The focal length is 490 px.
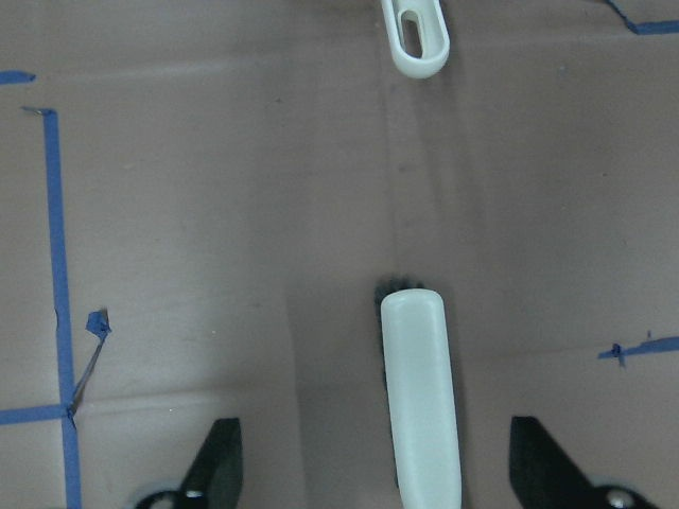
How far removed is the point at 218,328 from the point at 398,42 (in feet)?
0.715

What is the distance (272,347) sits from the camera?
0.346 m

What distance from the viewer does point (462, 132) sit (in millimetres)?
360

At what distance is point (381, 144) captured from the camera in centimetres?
35.7

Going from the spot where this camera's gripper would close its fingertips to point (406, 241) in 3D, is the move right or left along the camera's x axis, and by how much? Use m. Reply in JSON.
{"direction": "right", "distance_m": 0.034}

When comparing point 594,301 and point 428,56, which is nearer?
point 428,56

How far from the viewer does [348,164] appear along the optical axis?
0.355m

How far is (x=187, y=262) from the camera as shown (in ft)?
1.135

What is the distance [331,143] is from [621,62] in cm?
22.7

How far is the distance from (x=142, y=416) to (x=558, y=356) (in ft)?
0.972

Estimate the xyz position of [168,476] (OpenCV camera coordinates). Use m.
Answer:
(-0.119, 0.151, 0.337)

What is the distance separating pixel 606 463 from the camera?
1.156 ft

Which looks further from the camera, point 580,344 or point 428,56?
point 580,344

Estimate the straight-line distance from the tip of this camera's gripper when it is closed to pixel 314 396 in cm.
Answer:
19.2

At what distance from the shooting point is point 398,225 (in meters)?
0.354

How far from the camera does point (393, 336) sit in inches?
11.53

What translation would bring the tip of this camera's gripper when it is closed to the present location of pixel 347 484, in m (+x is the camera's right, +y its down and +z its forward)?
(-0.009, 0.101, 0.183)

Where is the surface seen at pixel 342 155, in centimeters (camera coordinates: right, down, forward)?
(0.0, -7.3, 35.5)

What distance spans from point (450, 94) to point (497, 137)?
0.152 feet

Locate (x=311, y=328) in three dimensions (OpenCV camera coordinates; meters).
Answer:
(-0.022, 0.051, 0.348)

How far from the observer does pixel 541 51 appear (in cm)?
36.6

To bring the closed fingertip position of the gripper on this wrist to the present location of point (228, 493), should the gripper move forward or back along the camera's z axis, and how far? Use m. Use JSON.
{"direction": "back", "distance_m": 0.027}

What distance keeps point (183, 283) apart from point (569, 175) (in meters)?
0.290

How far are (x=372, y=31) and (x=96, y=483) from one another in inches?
14.71
